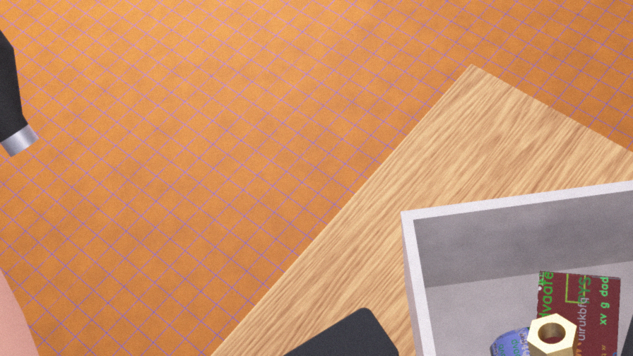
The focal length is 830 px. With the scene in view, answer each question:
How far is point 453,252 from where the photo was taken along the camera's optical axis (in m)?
0.841

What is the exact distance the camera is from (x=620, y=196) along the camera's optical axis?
77.0cm

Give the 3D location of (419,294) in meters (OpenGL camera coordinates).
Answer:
(0.091, -0.103, -0.733)

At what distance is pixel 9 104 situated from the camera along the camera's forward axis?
2.401 ft

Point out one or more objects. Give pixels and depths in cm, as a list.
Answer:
- nut [552,330]: 74.4 cm

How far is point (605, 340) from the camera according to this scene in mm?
744

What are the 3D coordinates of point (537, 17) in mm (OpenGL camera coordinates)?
(509, 370, -1913)

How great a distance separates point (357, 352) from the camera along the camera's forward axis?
88.0 centimetres

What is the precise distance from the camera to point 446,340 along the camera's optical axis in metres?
0.881

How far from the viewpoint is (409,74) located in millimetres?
1873

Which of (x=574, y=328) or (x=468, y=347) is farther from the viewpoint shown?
(x=468, y=347)

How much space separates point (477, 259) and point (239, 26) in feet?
4.186

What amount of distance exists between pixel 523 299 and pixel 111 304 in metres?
1.009

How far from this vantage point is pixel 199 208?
5.772ft

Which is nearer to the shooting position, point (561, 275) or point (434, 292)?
point (561, 275)

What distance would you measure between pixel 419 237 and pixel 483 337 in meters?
0.154

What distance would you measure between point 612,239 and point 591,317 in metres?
0.130

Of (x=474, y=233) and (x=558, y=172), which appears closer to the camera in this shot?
(x=474, y=233)
